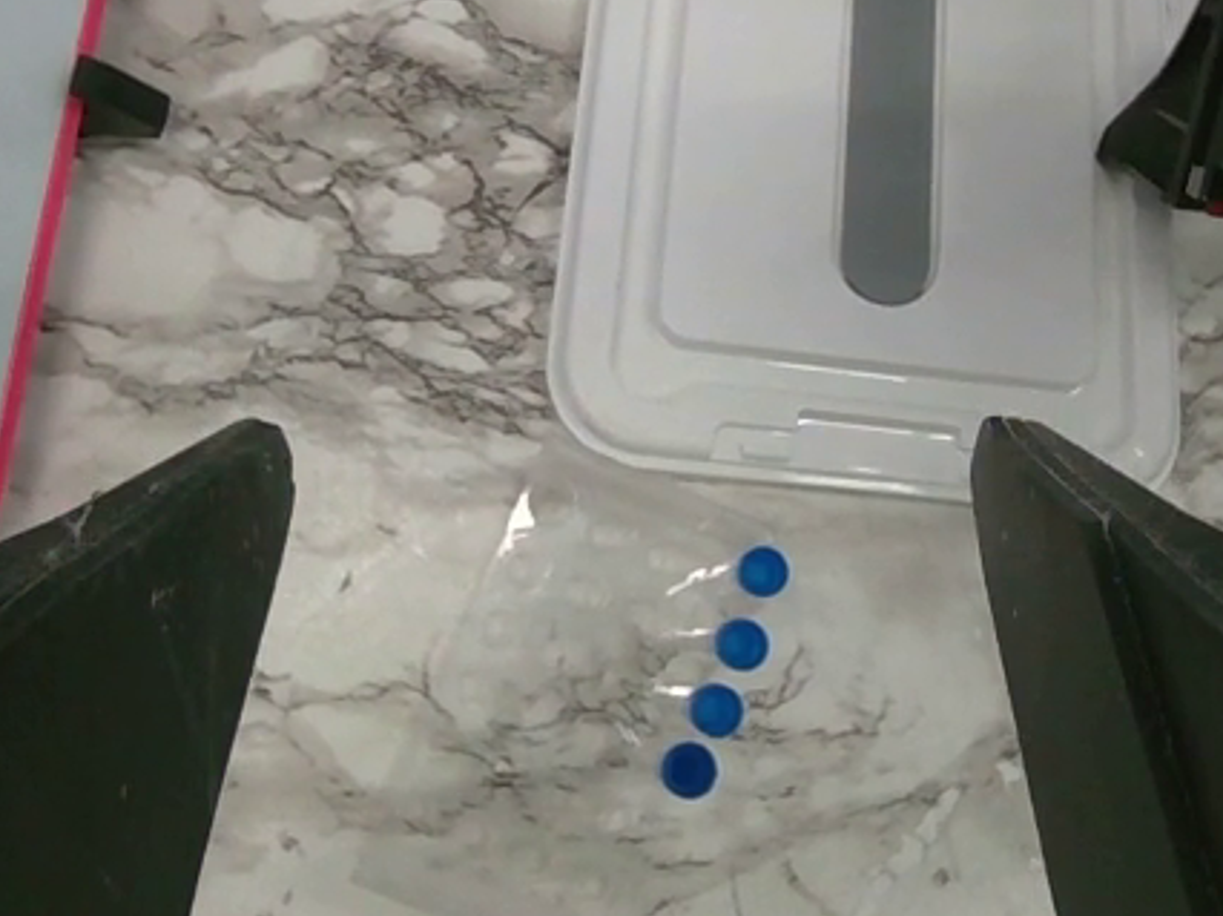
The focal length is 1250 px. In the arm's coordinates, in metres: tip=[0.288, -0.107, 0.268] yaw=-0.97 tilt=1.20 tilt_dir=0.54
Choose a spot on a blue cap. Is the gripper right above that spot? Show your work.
Blue cap: at (690, 770)
Where the gripper would land: (543, 611)
Error right in the picture ≈ 0.046 m
Error up in the picture ≈ -0.047 m
Picture right, in the arm's axes = (cos(yaw), sin(yaw)) = (cos(-0.97), sin(-0.97)) = (0.565, -0.825)
Picture up, in the arm's axes = (-sin(yaw), cos(yaw)) = (0.825, 0.565)
Move = error right × picture right + error up × picture up = 0.046 × (0.565, -0.825) + (-0.047) × (0.825, 0.565) = (-0.013, -0.065) m
Target = tip + move = (0.288, -0.107) + (-0.013, -0.065) = (0.275, -0.172) m
Distance to move = √((-0.013)² + (-0.065)²) = 0.066 m
Lined up (within 0.02 m)? 0.066 ≥ 0.02, so no
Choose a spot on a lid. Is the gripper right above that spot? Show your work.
Lid: at (868, 259)
Where the gripper would land: (543, 611)
Error right in the picture ≈ 0.108 m
Error up in the picture ≈ 0.119 m
Picture right, in the arm's axes = (cos(yaw), sin(yaw)) = (cos(-0.97), sin(-0.97)) = (0.565, -0.825)
Picture up, in the arm's axes = (-sin(yaw), cos(yaw)) = (0.825, 0.565)
Move = error right × picture right + error up × picture up = 0.108 × (0.565, -0.825) + 0.119 × (0.825, 0.565) = (0.159, -0.022) m
Target = tip + move = (0.288, -0.107) + (0.159, -0.022) = (0.447, -0.129) m
Distance to move = √(0.159² + (-0.022)²) = 0.161 m
Lined up (within 0.02 m)? 0.161 ≥ 0.02, so no
